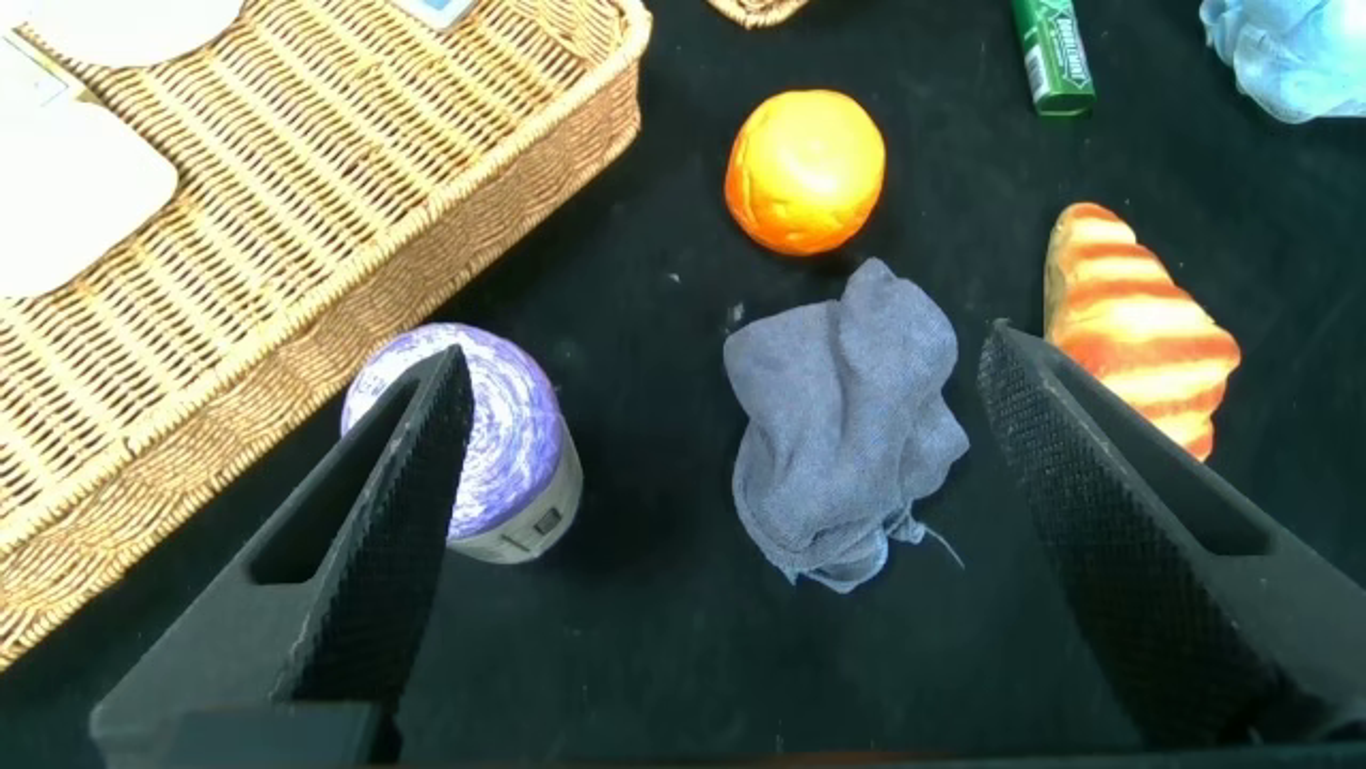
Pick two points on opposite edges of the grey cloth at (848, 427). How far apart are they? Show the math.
Real size ≈ 11.3 cm
Edge pixels: (787, 312), (907, 538)
Size in pixels = √((907 - 787)² + (538 - 312)²) = 256 px
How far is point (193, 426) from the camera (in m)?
0.25
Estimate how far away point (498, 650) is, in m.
0.28
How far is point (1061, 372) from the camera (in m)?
0.10
